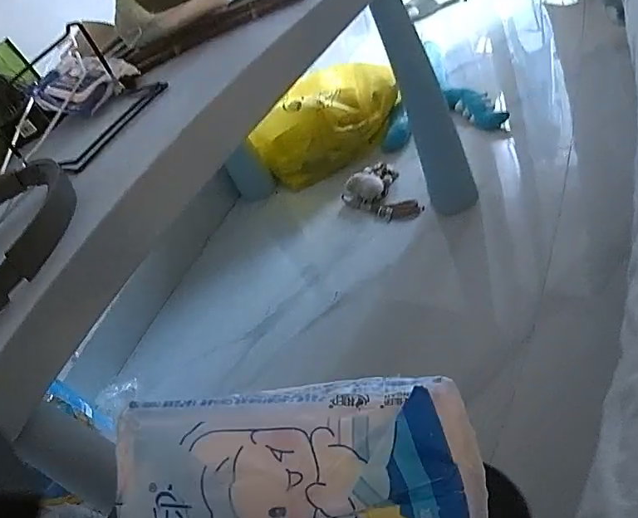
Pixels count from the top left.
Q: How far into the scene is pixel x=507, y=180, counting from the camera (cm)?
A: approximately 85.8 cm
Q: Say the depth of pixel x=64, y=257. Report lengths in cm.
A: approximately 29.8 cm
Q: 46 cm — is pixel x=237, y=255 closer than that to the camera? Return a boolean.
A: false
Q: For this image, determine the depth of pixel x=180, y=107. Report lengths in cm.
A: approximately 39.6 cm
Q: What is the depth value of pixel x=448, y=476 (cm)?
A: approximately 8.4 cm
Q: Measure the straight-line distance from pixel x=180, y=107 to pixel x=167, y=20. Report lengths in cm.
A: approximately 18.2 cm
